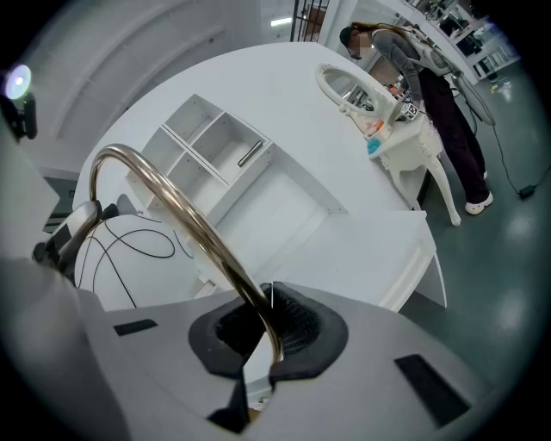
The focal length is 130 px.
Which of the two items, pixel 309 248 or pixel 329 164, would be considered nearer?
pixel 309 248

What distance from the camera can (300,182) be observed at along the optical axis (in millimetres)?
752

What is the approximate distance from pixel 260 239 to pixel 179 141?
2.414 feet

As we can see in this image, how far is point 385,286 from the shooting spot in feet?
0.86

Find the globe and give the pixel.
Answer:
(128, 259)

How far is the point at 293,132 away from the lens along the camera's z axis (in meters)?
0.80

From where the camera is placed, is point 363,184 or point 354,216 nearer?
point 354,216

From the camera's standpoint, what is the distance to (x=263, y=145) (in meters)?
0.57

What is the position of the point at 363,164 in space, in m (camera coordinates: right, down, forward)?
(0.677, -0.420, 0.845)

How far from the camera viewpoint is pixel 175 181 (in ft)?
2.05

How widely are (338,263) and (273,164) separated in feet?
2.25

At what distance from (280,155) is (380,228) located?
56.7 centimetres

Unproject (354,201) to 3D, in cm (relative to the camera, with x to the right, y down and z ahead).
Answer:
(55.7, -12.5, 83.6)

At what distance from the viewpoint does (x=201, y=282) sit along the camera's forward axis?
0.59m

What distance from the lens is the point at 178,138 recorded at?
54.1 centimetres

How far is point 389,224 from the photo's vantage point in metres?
0.36

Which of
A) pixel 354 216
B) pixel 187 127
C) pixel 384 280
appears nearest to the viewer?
pixel 384 280

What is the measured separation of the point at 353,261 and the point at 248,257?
615 millimetres
